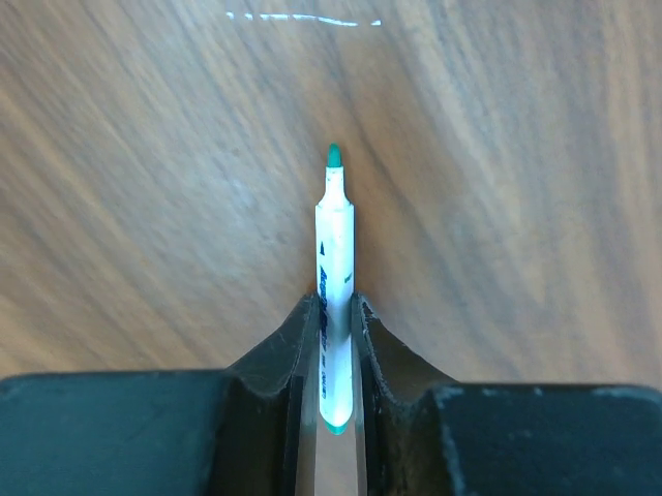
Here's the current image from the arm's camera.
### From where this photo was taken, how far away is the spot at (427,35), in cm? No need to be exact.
Roughly 12 cm.

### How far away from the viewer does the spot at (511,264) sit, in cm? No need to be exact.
I'd say 15 cm.

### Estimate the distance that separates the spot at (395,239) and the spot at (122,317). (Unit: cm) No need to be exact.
Straight line: 11 cm.

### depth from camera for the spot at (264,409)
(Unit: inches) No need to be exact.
Depth: 2 in.

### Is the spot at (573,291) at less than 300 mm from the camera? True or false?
true

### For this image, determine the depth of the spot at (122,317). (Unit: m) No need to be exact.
Approximately 0.16 m.

